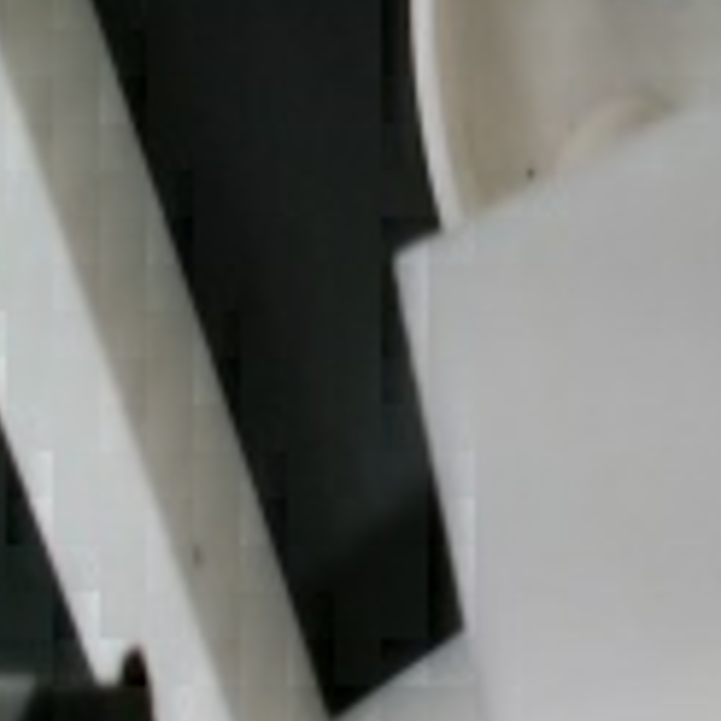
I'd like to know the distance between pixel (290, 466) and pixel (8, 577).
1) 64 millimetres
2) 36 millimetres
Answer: 1
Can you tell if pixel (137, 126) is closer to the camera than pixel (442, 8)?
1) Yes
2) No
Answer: 2
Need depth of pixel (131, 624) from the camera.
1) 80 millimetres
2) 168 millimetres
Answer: 2
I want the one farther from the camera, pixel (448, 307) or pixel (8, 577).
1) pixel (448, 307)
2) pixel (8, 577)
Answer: 2
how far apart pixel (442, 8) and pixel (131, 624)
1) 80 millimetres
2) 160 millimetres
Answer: 1
